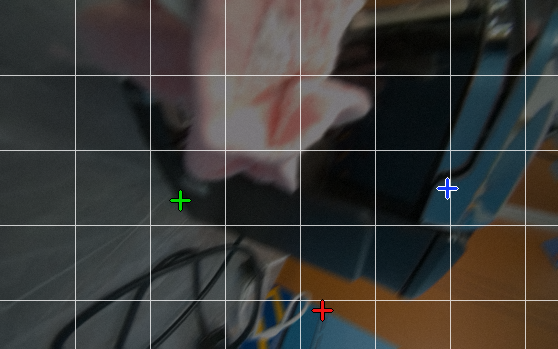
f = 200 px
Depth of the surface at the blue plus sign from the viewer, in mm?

100 mm.

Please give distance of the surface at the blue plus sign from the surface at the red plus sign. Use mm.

542 mm.

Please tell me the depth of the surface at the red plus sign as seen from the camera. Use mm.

531 mm.

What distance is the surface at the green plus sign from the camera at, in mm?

212 mm.

